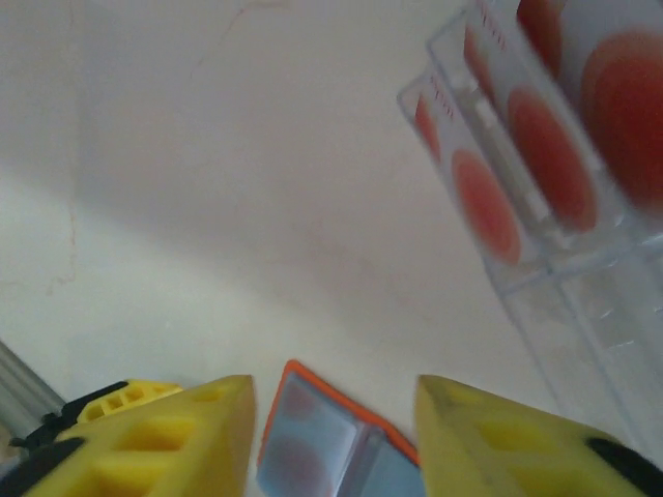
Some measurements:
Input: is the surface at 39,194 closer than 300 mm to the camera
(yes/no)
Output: no
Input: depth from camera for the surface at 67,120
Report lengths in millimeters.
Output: approximately 399 mm
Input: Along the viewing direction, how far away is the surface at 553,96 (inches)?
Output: approximately 4.9 in
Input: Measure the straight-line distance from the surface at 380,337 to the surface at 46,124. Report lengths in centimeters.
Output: approximately 41.9 cm
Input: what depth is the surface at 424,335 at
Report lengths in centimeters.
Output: approximately 22.0 cm
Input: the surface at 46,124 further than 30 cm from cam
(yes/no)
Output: yes
